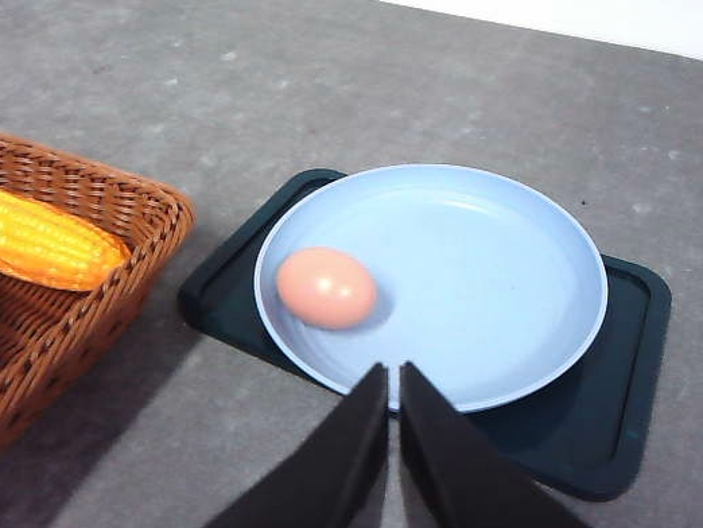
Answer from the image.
Q: What's the grasp width for the egg (cm)? Round it. Number only.
A: 5
Q: What's the range from the camera to the plate (cm)? Round it. Number only.
A: 37
